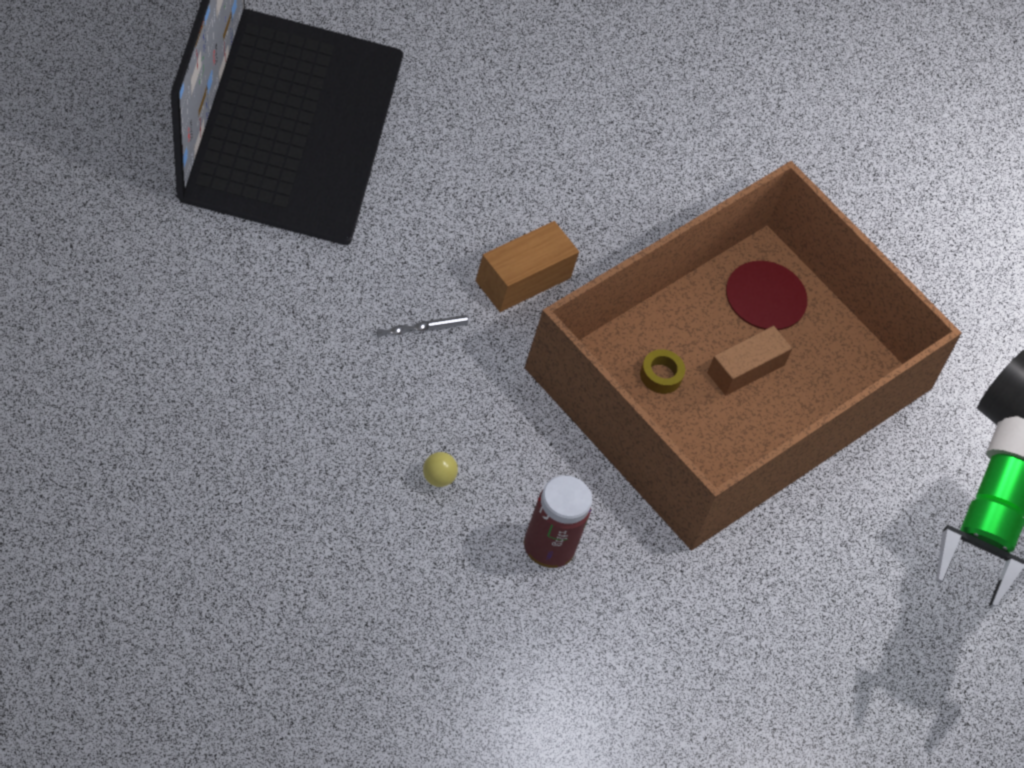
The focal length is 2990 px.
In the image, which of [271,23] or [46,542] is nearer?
[46,542]

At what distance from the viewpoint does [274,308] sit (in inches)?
137.30

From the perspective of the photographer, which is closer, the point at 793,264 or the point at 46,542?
the point at 46,542

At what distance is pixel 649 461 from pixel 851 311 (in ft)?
1.310

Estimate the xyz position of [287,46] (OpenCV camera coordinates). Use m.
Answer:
(-0.278, -0.417, 3.693)

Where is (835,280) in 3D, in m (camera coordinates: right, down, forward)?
(0.393, -0.126, 3.626)

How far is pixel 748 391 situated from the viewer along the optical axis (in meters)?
3.538

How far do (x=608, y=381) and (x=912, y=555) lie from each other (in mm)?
417

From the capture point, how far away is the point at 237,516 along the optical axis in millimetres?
3323

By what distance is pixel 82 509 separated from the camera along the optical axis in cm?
329.4

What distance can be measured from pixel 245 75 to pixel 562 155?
402 mm

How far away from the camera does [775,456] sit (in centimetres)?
335.0

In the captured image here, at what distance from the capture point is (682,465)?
3.329m

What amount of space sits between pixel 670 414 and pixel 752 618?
0.910ft

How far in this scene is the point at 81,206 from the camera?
3.519 metres

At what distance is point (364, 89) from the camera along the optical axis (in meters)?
3.677

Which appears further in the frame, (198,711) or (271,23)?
(271,23)

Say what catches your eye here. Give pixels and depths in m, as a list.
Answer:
- block (527, 266): 3.518 m
